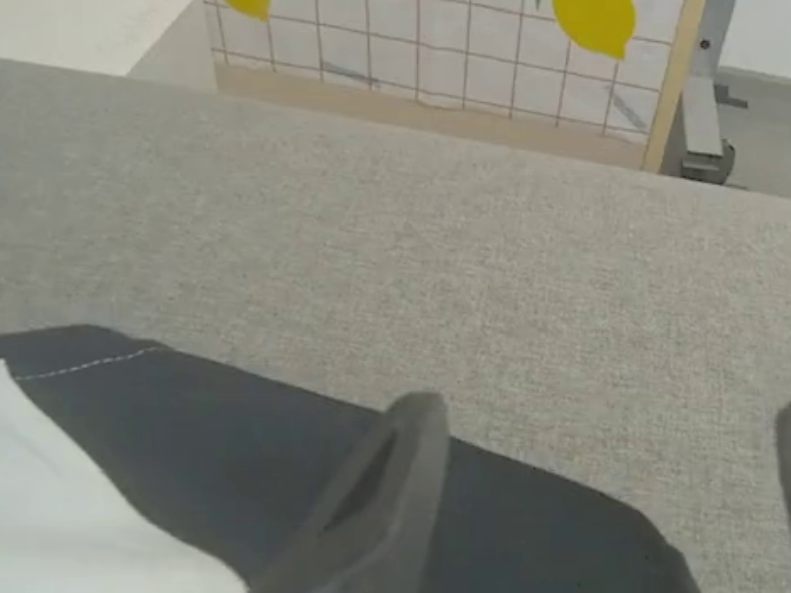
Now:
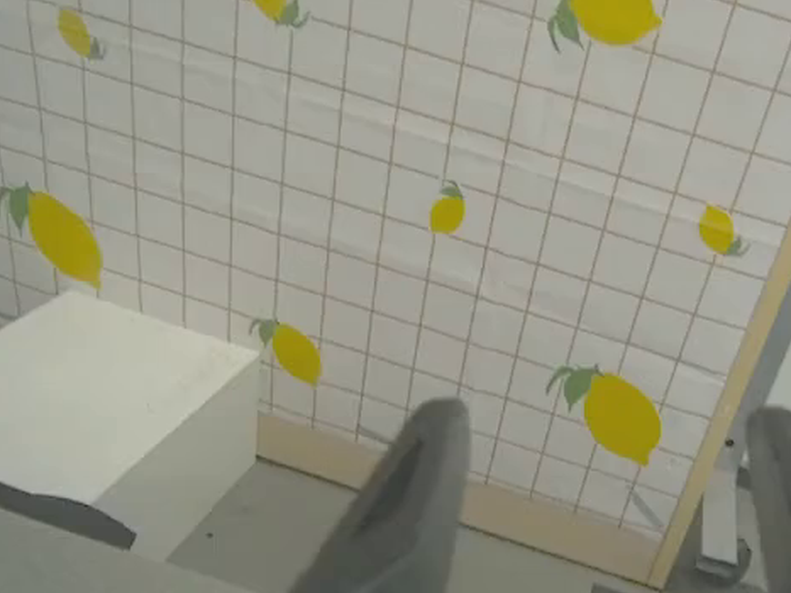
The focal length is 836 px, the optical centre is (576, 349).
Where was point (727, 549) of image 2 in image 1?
[712, 145]
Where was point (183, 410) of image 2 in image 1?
[137, 49]
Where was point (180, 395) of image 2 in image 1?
[129, 36]
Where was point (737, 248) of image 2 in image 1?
out of view
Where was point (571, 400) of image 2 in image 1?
out of view
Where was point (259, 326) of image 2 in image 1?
out of view
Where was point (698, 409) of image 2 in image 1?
out of view
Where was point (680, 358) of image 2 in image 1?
out of view
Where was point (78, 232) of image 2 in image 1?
out of view
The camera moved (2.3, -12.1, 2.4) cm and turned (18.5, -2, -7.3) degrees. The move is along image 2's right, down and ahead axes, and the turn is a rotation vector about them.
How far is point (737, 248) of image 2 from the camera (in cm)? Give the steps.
In image 1: out of view, so can't triangulate
Depth ≈ 71.6 cm
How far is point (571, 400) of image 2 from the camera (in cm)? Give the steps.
In image 1: out of view, so can't triangulate
Depth ≈ 82.3 cm
